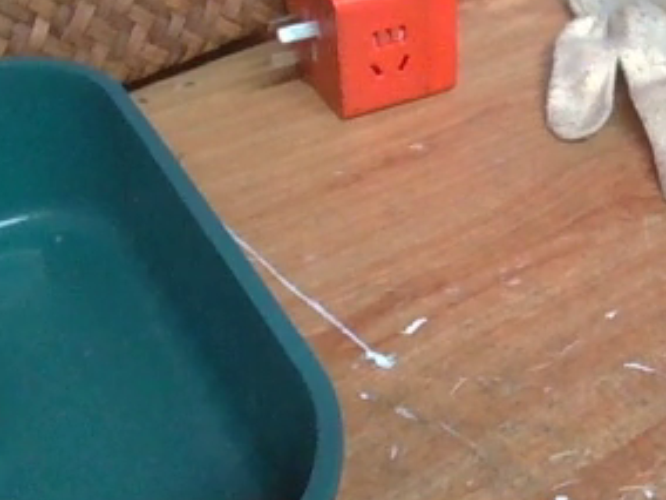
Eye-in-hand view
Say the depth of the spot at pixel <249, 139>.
The camera sees the spot at pixel <249, 139> at a depth of 0.412 metres.
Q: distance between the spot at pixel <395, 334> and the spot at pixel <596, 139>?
Taking depth into account, the spot at pixel <395, 334> and the spot at pixel <596, 139> are 0.147 metres apart.
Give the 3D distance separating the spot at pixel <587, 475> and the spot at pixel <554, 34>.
The spot at pixel <587, 475> and the spot at pixel <554, 34> sit about 0.282 metres from each other.
